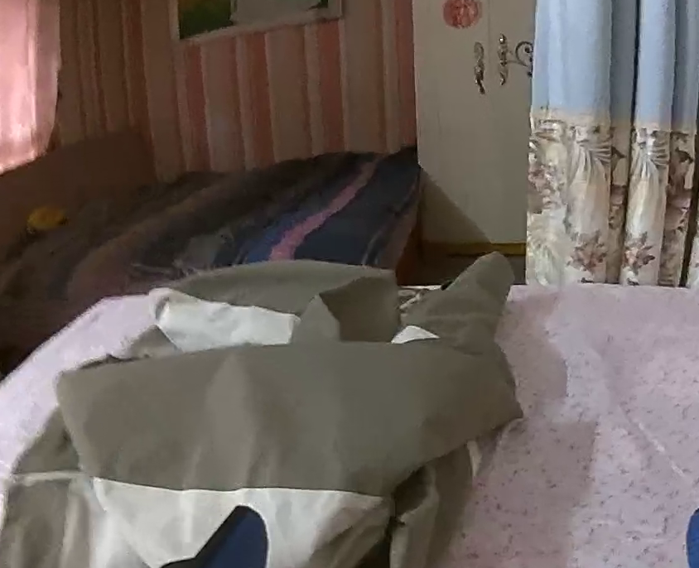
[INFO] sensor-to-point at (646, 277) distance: 63.1 centimeters.
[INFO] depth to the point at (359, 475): 25.3 centimeters.
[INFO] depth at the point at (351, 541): 25.4 centimeters.
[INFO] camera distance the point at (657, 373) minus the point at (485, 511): 11.4 centimeters.
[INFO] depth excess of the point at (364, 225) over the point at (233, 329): 129.7 centimeters.
